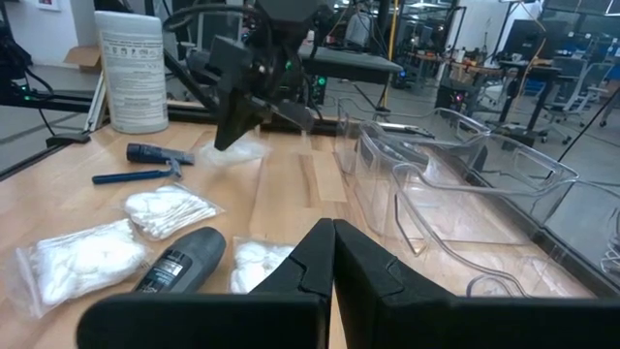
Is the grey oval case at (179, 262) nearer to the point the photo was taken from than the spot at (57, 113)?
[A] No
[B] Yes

B

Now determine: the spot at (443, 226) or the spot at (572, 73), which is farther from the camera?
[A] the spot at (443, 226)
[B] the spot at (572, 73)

B

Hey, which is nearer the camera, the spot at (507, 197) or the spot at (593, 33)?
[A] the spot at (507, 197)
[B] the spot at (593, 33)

A

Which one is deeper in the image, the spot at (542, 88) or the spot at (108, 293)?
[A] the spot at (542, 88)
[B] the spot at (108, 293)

A

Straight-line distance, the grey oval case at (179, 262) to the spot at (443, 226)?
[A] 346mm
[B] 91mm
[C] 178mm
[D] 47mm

A

